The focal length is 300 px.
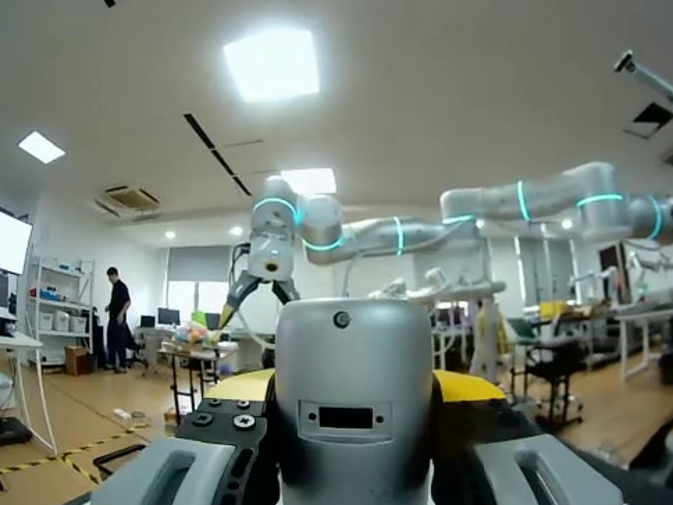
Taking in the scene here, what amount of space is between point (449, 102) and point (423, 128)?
41.8cm

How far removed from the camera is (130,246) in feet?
14.875

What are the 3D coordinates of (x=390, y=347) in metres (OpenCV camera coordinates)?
(0.015, 0.027, 0.079)

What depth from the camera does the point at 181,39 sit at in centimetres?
133.9

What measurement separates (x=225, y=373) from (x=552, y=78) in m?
5.680

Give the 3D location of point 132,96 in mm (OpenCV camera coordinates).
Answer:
(-1687, -1234, 1714)

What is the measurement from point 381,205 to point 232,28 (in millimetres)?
3161

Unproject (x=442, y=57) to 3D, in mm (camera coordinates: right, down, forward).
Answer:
(706, -1345, 1607)

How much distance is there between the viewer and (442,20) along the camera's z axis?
51.05 inches

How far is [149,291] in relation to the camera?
4.891 metres

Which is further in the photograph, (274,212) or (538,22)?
(538,22)

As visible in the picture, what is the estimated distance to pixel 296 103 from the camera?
2142 mm

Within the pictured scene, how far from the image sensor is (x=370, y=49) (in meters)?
1.601

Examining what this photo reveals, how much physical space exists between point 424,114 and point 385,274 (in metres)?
3.016

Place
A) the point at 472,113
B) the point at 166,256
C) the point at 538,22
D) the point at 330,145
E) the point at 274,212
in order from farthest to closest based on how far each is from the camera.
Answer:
the point at 166,256
the point at 330,145
the point at 472,113
the point at 538,22
the point at 274,212

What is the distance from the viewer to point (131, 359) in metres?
4.072

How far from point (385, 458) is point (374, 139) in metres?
2.847

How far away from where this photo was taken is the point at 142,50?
1321 mm

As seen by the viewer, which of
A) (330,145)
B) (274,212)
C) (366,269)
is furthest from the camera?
(366,269)

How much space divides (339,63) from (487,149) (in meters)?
1.843

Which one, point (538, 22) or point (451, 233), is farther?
point (538, 22)

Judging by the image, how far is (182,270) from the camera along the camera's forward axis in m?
5.071

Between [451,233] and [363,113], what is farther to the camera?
[363,113]
